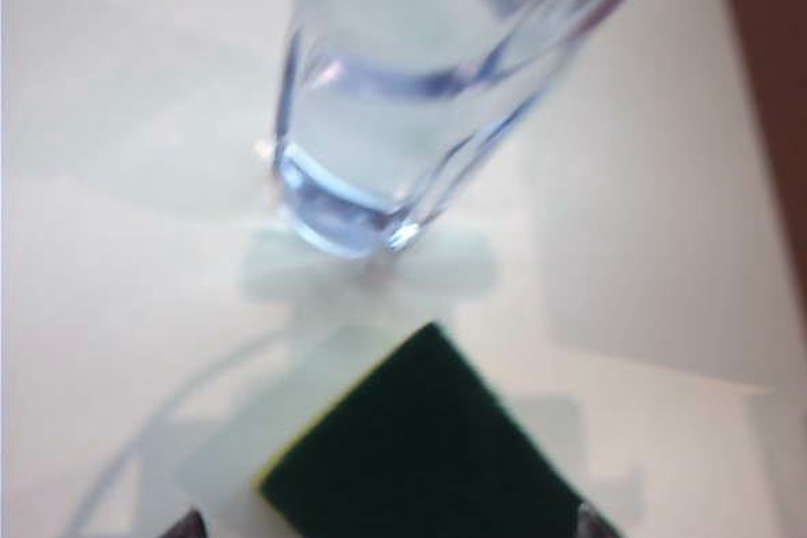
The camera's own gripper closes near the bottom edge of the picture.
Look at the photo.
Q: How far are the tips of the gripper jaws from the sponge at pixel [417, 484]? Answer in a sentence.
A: Measured at the fingertips, my distance to the sponge at pixel [417, 484] is 100 millimetres.
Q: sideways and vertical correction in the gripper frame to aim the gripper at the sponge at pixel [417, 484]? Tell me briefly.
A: Move the gripper 1 millimetre left and 67 millimetres down.
